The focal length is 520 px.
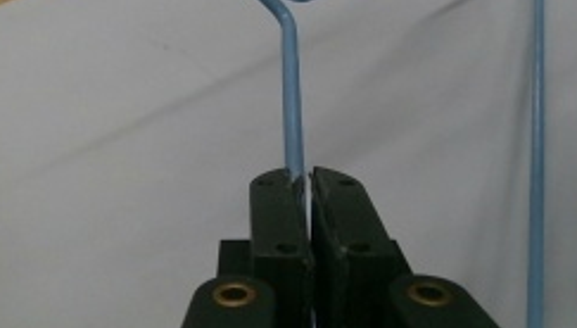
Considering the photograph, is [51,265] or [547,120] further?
[547,120]

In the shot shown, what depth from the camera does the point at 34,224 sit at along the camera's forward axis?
0.199 meters

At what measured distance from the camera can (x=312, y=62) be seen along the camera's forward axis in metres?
0.242

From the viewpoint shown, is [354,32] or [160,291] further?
[354,32]

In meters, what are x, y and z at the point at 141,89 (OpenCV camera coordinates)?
(-0.070, -0.035, 0.241)

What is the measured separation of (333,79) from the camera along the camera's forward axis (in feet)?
0.768

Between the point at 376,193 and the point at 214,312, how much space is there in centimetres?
13.6

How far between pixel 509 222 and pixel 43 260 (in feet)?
0.560

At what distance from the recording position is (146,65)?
9.86 inches

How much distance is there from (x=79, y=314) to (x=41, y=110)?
110 mm

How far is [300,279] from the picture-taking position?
77 millimetres

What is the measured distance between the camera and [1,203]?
20.6 centimetres

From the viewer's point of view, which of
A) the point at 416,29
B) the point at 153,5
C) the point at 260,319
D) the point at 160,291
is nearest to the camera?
the point at 260,319

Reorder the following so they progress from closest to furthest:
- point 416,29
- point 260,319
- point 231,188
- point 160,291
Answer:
point 260,319 → point 160,291 → point 231,188 → point 416,29

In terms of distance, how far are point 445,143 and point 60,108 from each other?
17.2 cm

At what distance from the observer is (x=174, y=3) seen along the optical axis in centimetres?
27.8

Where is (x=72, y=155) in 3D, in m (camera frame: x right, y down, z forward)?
(-0.094, -0.004, 0.219)

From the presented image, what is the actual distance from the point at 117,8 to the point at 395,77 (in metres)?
0.157

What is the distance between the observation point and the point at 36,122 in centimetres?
23.3

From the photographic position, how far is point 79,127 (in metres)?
0.229

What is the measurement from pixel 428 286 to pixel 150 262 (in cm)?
13.3

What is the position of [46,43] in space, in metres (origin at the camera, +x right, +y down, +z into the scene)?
(-0.129, -0.064, 0.267)

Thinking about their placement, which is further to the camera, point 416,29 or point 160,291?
point 416,29
